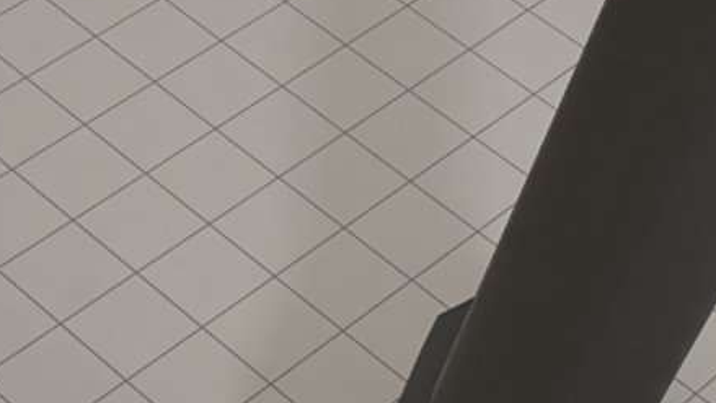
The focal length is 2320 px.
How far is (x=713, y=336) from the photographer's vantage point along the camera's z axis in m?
0.79

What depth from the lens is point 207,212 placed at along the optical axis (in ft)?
2.69

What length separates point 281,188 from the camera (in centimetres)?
82.9

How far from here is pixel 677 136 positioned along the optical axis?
1.454 ft
